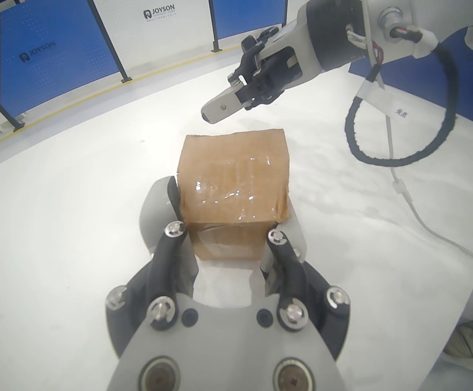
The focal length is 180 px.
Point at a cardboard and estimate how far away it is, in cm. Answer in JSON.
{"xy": [232, 179], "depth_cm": 11.8}
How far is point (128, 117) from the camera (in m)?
0.370
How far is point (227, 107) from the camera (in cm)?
17.3
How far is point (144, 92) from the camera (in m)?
2.088
